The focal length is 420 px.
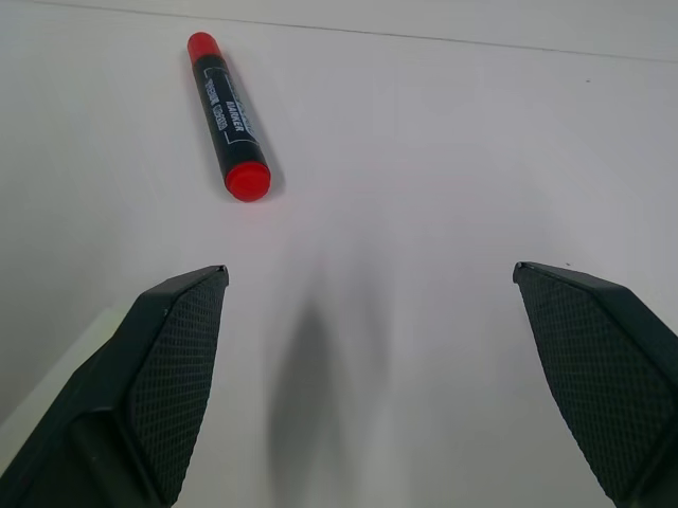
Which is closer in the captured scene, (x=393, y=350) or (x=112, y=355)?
(x=112, y=355)

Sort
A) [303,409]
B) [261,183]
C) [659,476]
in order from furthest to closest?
[261,183] > [303,409] > [659,476]

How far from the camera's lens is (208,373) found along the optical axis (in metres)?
0.086

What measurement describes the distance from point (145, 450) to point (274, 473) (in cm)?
6.4

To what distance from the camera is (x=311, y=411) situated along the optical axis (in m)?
0.126

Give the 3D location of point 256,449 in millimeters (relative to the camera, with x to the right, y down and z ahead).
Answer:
(-22, 56, 118)

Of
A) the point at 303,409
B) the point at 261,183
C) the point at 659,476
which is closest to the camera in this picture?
the point at 659,476

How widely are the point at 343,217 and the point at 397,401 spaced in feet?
0.250

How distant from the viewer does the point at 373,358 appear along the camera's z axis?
0.137 m

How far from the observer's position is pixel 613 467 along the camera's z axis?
0.067m

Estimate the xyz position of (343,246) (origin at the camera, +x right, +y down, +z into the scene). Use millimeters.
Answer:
(4, -3, 164)

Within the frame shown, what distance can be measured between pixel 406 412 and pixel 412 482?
0.019 m

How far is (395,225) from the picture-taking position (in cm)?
17.1

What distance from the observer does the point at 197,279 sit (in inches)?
3.30

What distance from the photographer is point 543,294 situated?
0.089m

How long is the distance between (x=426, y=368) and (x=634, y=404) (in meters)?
0.075

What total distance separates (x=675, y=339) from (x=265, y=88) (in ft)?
0.692

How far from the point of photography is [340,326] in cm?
14.4

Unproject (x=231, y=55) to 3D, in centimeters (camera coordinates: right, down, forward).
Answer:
(-6.0, -11.7, 24.4)

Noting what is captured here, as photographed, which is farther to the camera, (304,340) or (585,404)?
(304,340)

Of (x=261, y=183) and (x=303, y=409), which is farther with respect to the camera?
(x=261, y=183)

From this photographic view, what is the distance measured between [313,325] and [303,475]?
4.7 cm

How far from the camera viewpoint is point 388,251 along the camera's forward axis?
16.3 cm
